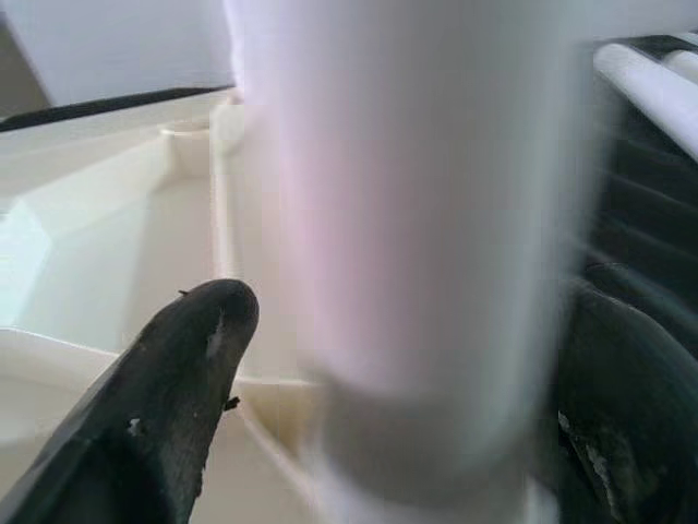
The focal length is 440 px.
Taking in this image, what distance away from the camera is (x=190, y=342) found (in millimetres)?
72

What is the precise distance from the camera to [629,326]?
7.1 centimetres

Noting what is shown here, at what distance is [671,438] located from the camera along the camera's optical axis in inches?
2.34

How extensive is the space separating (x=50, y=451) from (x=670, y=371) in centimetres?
8.6

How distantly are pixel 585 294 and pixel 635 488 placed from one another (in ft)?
0.09

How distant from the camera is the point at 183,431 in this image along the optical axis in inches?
2.63

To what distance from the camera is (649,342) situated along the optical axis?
2.69 inches

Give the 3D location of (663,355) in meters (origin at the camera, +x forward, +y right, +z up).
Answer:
(0.066, 0.047, -0.015)

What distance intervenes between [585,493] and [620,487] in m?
0.02

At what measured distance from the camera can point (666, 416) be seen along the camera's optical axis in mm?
61

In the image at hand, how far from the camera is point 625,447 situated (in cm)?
6.5

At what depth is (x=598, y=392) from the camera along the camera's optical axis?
0.229 ft

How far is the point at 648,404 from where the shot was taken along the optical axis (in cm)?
6.3

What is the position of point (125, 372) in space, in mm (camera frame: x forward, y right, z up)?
(64, -32, -17)

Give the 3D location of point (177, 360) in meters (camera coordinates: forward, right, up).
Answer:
(0.067, -0.026, -0.016)
